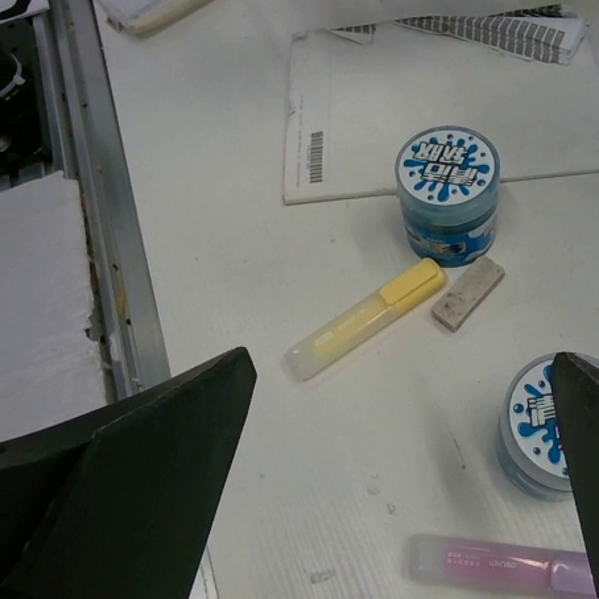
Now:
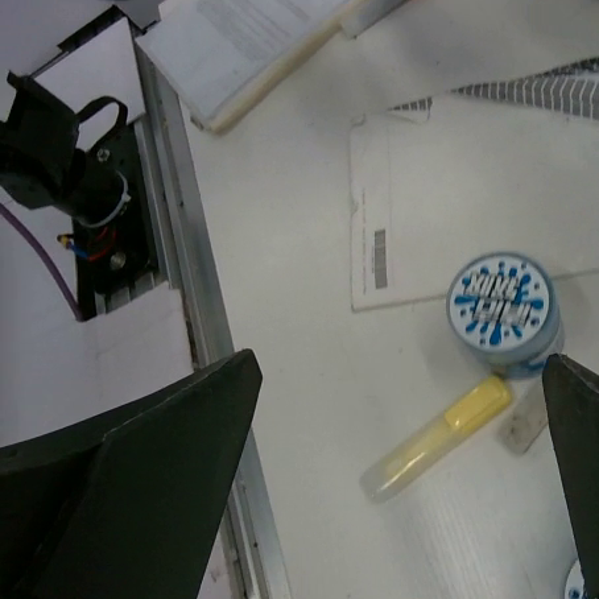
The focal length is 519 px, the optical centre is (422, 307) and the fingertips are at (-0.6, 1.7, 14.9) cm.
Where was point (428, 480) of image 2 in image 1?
[357, 357]
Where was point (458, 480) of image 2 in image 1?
[388, 357]
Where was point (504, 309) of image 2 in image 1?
[452, 171]
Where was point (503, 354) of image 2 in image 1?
[448, 212]
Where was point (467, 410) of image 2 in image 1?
[402, 287]
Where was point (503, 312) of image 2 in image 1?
[451, 174]
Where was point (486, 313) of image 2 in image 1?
[434, 174]
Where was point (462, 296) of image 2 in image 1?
[410, 161]
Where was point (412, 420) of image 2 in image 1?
[342, 300]
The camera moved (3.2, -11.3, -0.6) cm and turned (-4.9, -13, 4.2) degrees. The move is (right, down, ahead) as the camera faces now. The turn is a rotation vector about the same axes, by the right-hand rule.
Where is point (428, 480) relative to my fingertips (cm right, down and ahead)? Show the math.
In image 1: (357, 357)
Lens distortion: small
Without the rotation = (357, 357) rotated by (4.9, 13, -4.2) degrees = (477, 313)
Disparity in y = 313 - 480 = -167 px
Pixels from centre = 313 - 307 = 6 px
Depth = (focal length × move down - pixels from centre × move ahead) / disparity = (519 × (-11.3) - 6 × (-0.6)) / (-167) = (-5864.7 - (-3.6)) / (-167) = -5861.1 / (-167) = 35.1 cm
Right of the camera = (x - centre x) × depth / focal length = (428 - 422) × 35.1 / 519 = 0.4 cm
Down from the camera = (y - centre y) × depth / focal length = (480 - 307) × 35.1 / 519 = 11.7 cm
Offset = (right, down, depth) - fingertips = (0.4, 11.7, 35.1) - (-0.6, 1.7, 14.9) = (1.0, 10.0, 20.2) cm
Between the fingers? no
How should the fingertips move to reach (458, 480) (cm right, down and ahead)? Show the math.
In image 1: (388, 357)
Lens distortion: small
Without the rotation = (388, 357) rotated by (4.9, 13, -4.2) degrees = (509, 311)
Disparity in y = 311 - 480 = -169 px
Pixels from centre = 311 - 307 = 4 px
Depth = (focal length × move down - pixels from centre × move ahead) / disparity = (519 × (-11.3) - 4 × (-0.6)) / (-169) = (-5864.7 - (-2.4)) / (-169) = -5862.3 / (-169) = 34.7 cm
Right of the camera = (x - centre x) × depth / focal length = (458 - 422) × 34.7 / 519 = 2.4 cm
Down from the camera = (y - centre y) × depth / focal length = (480 - 307) × 34.7 / 519 = 11.6 cm
Offset = (right, down, depth) - fingertips = (2.4, 11.6, 34.7) - (-0.6, 1.7, 14.9) = (3.0, 9.9, 19.8) cm
Between the fingers? no
